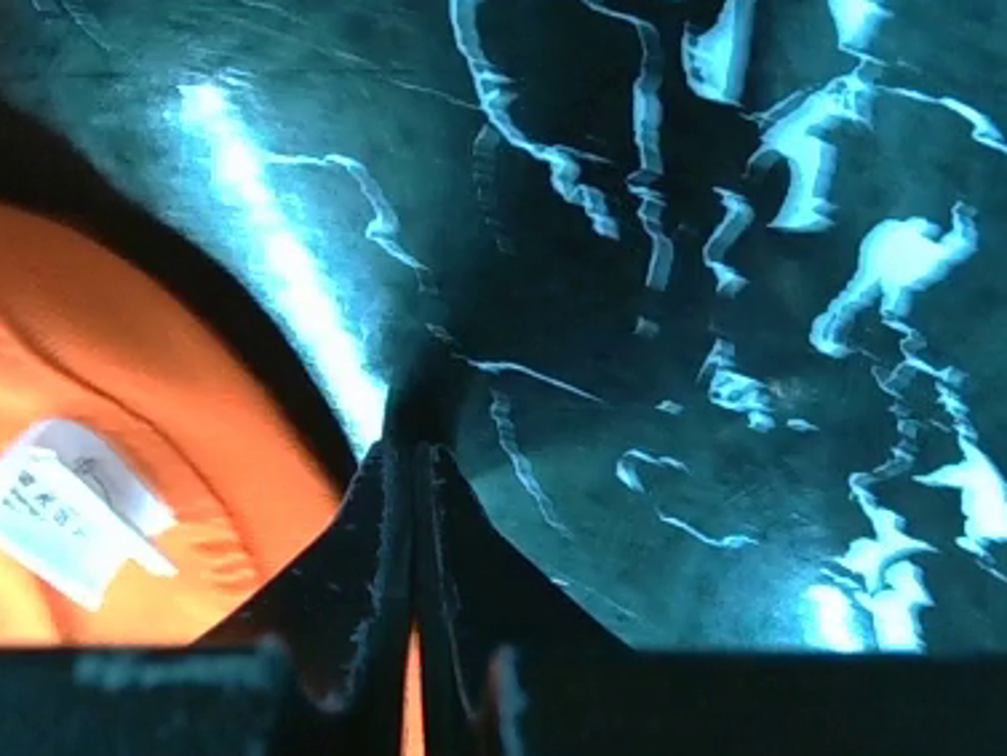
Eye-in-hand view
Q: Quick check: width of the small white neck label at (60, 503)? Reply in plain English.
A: Roughly 1.9 cm.
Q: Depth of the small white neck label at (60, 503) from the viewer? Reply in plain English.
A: Somewhere near 14.1 cm.
